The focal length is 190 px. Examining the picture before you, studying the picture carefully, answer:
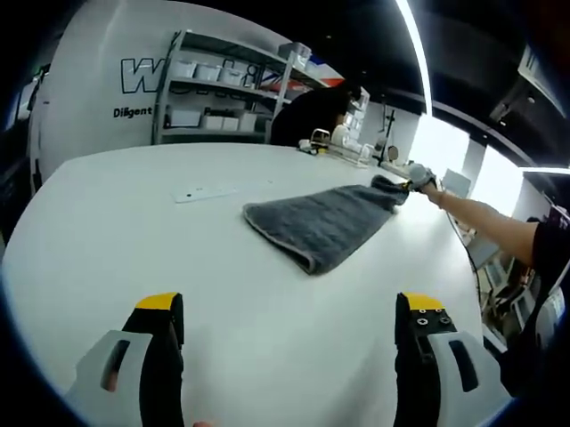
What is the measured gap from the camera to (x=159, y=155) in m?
0.534

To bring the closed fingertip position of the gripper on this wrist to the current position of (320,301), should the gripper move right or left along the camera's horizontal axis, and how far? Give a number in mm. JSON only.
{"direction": "right", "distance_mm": 38}

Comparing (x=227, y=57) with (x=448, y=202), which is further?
(x=227, y=57)

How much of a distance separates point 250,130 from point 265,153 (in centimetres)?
186.8

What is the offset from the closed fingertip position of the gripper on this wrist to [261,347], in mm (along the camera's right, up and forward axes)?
(-20, -64, 8)

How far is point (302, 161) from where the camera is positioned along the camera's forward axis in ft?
2.850

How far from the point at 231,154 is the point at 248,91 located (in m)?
1.686

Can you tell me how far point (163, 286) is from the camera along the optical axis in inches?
6.08

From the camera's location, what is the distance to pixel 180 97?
178.5cm

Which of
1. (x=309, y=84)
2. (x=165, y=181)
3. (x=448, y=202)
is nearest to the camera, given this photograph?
(x=165, y=181)

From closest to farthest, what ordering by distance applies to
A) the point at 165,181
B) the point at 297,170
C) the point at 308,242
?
the point at 308,242
the point at 165,181
the point at 297,170

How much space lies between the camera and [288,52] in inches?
80.36

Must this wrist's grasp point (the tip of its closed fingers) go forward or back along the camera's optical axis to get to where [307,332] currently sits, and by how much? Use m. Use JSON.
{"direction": "forward", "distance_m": 0.031}

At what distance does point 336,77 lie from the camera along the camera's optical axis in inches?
144.47

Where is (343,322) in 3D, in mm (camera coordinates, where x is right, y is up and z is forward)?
(58, -115, 171)

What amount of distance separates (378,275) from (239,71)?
2.518m

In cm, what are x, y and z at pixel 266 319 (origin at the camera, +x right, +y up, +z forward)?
(-2.1, -10.1, 16.0)

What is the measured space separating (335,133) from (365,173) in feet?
1.284

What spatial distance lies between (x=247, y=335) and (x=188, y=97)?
2.680 m

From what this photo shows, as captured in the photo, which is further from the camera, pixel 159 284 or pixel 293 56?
pixel 293 56

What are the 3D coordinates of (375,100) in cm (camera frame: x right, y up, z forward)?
(269.9, 349.9, 466.0)

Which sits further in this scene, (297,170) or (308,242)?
(297,170)

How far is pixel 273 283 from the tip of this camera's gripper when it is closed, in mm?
86

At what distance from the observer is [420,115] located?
4109mm

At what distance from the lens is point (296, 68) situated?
2.112 m

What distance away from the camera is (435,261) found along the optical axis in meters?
0.323

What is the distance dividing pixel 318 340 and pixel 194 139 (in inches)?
104.34
